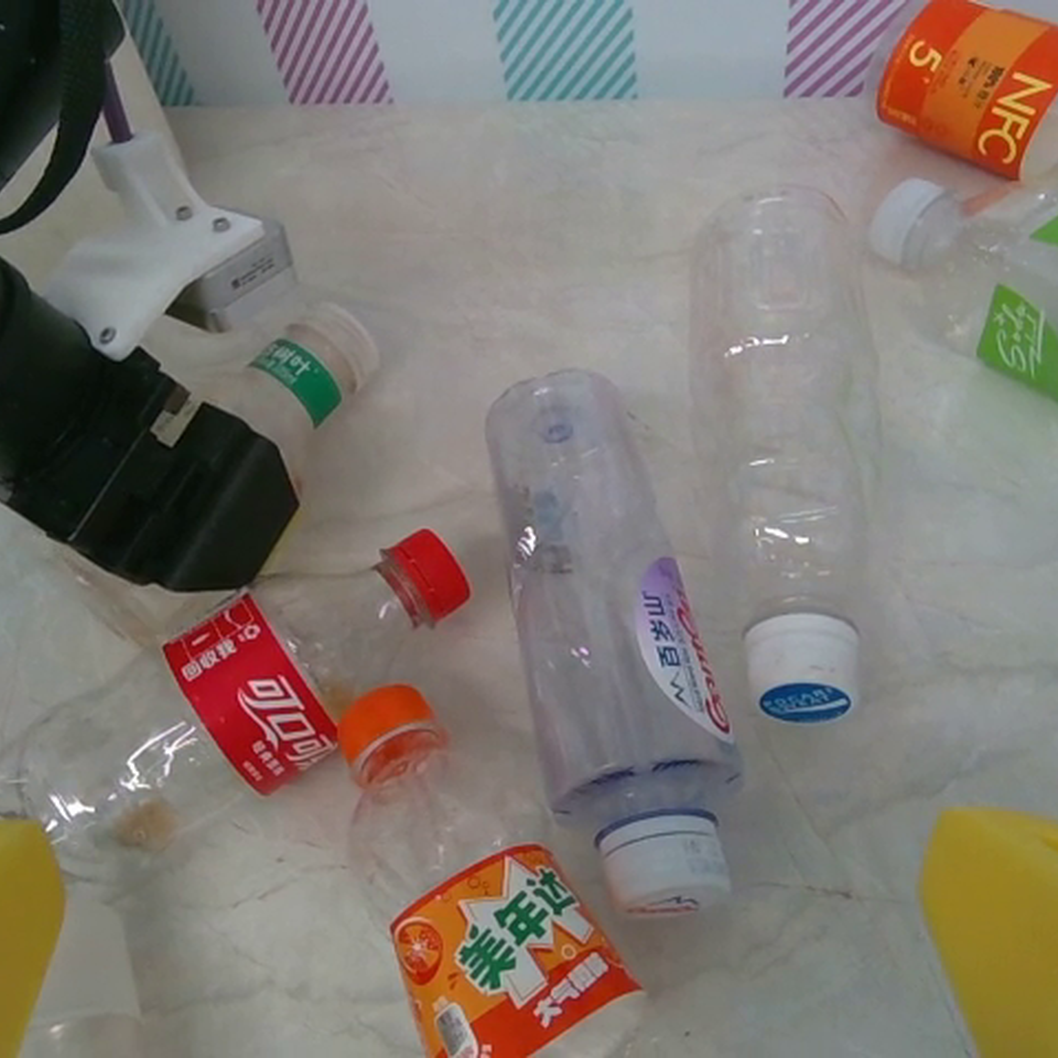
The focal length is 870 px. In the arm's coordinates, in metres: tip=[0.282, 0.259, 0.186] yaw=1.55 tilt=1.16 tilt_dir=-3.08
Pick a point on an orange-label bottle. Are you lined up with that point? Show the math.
Orange-label bottle: pixel (510, 964)
Where the gripper would land if lowered vertically: (596, 1045)
Offset right in the picture: about -0.017 m
Offset up in the picture: about 0.016 m
Picture right, in the arm's axes = (cos(yaw), sin(yaw)) = (cos(1.55), sin(1.55)) = (0.021, 1.000)
Picture up, in the arm's axes = (-sin(yaw), cos(yaw)) = (-1.000, 0.021)
Move = offset right * picture right + offset up * picture up = -0.017 * (0.021, 1.000) + 0.016 * (-1.000, 0.021) = (-0.016, -0.017) m
Goal = tip + move = (0.282, 0.259) + (-0.016, -0.017) = (0.266, 0.242) m
Length of the move = sqrt((-0.016)^2 + (-0.017)^2) = 0.023 m
Lined up (within 0.02 m)? 0.023 >= 0.02, so no
